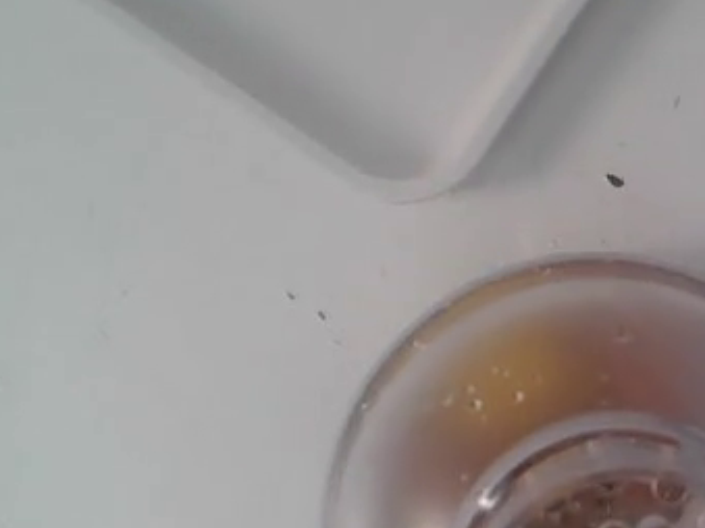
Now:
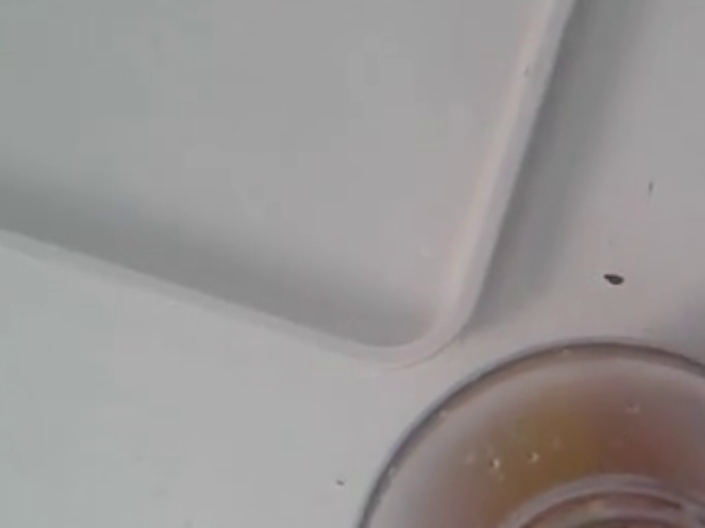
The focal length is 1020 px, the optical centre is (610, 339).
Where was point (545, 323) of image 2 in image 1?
[538, 203]
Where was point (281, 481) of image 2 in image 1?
[235, 278]
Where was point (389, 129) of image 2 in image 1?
out of view
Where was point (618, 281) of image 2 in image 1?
[618, 184]
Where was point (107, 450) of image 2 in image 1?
[63, 193]
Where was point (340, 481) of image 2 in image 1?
[293, 295]
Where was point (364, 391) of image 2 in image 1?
[342, 215]
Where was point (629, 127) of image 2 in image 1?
[673, 38]
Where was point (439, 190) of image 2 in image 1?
[471, 39]
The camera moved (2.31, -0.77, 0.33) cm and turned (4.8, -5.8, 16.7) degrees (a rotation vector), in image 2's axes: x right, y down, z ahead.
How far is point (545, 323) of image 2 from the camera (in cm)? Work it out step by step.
Match in image 1: (538, 203)
Lens distortion: small
Corrected for the turn = (538, 203) rotated by (-4.8, 5.8, -16.7) degrees = (617, 300)
Disparity in x = 617 - 545 = 72 px
Pixels from centre = 617 - 610 = 7 px
Depth = (focal length * move right - pixels from centre * move ahead) / disparity = (1020 * 2.31 - 7 * 0.33) / 72 = (2356.2 - 2.31) / 72 = 2353.89 / 72 = 32.7 cm
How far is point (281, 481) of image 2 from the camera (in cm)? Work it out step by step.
Match in image 1: (235, 278)
Lens distortion: small
Corrected for the turn = (235, 278) rotated by (-4.8, 5.8, -16.7) degrees = (357, 455)
Disparity in x = 357 - 281 = 76 px
Pixels from centre = 357 - 610 = -253 px
Depth = (focal length * move right - pixels from centre * move ahead) / disparity = (1020 * 2.31 - (-253) * 0.33) / 76 = (2356.2 - (-83.49)) / 76 = 2439.69 / 76 = 32.1 cm
